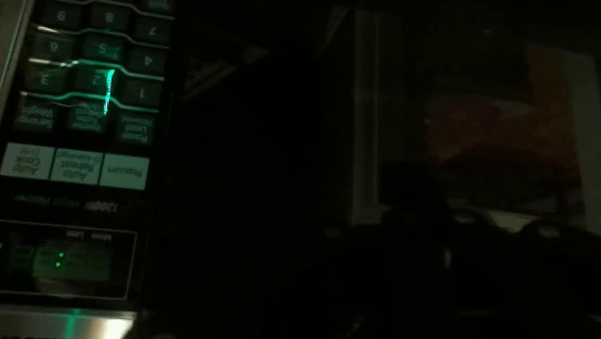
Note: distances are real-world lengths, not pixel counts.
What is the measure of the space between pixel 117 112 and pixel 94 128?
0.01 m

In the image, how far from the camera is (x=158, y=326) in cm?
9.2

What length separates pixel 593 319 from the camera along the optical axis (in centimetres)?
8.5

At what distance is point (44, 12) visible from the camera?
249 mm

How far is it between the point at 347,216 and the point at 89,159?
161 millimetres

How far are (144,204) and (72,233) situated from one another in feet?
0.11

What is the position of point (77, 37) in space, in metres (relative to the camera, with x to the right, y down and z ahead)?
(-0.110, -0.065, 0.250)

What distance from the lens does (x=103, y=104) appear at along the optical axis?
0.804 feet

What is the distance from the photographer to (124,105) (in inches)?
9.74

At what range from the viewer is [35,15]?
24.8 cm

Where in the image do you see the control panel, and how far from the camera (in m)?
[90,101], 0.244 m

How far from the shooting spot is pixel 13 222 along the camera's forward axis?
0.737 feet

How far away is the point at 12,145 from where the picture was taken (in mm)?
232

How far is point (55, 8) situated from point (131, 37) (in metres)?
0.04

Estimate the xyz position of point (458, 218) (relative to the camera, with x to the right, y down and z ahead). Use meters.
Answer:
(0.040, 0.012, 0.128)
